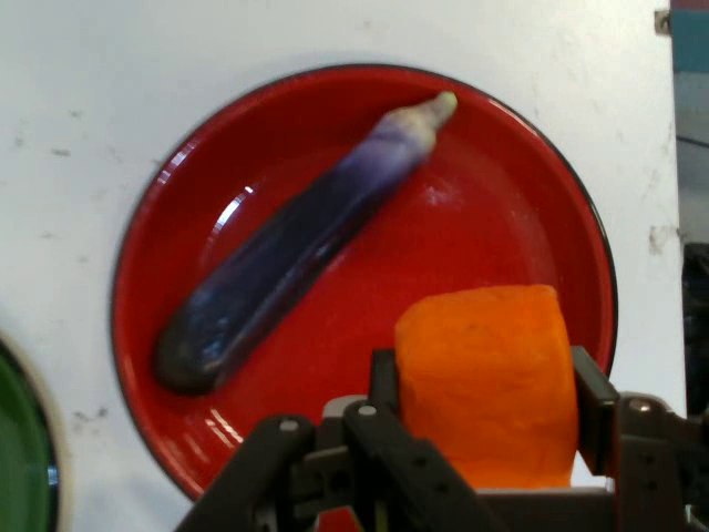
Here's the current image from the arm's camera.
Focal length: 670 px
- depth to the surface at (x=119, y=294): 32.7 cm
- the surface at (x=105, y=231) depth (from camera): 37.0 cm
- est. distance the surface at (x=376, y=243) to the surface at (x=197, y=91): 13.6 cm
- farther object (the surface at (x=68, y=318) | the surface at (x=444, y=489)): the surface at (x=68, y=318)
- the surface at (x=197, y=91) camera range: 38.6 cm
